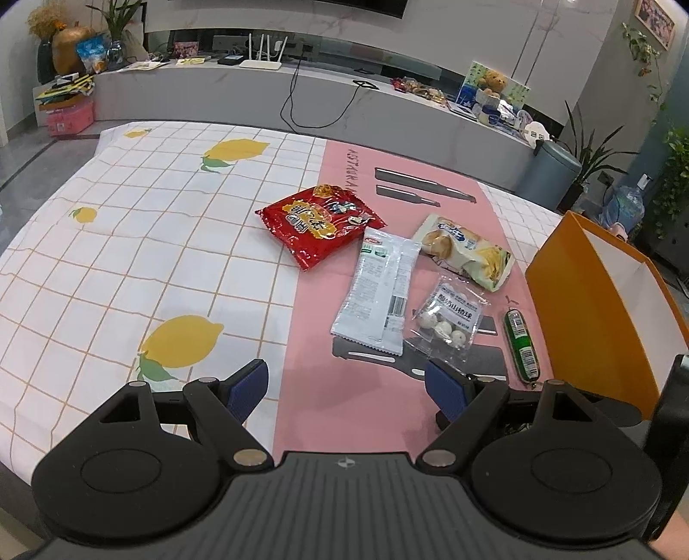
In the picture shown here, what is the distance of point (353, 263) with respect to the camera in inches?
12.96

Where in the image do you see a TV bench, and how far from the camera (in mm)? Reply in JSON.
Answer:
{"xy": [302, 86], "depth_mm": 1258}

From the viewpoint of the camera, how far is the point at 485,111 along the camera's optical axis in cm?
137.8

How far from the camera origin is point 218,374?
222 millimetres

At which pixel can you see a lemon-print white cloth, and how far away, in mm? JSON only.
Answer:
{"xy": [129, 241], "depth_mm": 279}

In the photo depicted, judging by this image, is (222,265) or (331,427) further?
(222,265)

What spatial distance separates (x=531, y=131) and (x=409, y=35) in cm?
82.1

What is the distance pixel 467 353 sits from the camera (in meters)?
0.267

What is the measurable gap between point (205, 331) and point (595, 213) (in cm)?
267.5

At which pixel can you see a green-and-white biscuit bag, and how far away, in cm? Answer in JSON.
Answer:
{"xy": [467, 250], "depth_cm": 34.6}

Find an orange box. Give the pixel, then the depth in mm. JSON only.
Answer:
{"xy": [599, 310], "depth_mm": 246}

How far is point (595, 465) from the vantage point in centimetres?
4.3

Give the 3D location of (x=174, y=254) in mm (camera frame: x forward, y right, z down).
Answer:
(284, -170, -33)

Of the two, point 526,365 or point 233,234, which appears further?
point 233,234

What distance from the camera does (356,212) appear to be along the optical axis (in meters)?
0.351

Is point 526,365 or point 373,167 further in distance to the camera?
point 373,167

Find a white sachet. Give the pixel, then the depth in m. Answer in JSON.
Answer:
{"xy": [377, 291], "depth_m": 0.298}

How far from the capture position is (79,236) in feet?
0.867

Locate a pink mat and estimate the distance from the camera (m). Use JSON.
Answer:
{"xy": [345, 414], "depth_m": 0.226}

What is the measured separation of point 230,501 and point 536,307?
1.322 ft

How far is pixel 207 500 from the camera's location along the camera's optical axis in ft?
0.145

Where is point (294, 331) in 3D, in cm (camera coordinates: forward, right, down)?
(26.3, -4.3, 3.6)

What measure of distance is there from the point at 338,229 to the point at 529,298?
257 millimetres
